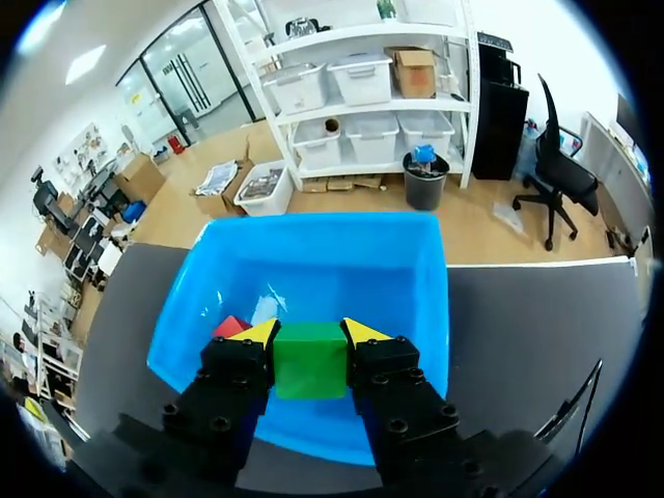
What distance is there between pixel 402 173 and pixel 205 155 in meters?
2.571

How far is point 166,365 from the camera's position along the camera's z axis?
141mm

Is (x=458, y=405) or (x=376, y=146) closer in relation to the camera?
(x=458, y=405)

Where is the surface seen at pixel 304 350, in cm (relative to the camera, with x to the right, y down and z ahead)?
(-0.6, 4.5, 8.4)

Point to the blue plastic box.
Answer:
(416, 271)

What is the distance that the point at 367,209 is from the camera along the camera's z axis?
4.127ft

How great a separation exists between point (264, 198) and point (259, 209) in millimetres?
87

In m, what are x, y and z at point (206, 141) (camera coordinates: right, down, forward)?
(-1.859, -1.666, 3.006)

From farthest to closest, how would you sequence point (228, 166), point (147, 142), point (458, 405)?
point (147, 142) > point (228, 166) > point (458, 405)

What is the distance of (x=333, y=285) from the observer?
0.208 meters

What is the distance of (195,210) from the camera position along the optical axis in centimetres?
179.1

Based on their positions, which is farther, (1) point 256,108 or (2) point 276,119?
(1) point 256,108

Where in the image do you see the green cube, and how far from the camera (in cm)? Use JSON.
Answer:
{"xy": [308, 359], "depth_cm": 8.4}

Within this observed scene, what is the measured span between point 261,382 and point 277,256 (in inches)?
6.69

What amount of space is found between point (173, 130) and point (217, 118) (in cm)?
102.5

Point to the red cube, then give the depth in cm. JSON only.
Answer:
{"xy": [230, 326], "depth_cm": 17.7}

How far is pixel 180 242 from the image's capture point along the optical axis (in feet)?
5.207

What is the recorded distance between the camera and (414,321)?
0.164m

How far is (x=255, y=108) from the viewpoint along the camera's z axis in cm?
274.5

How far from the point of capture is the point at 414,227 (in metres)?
0.152
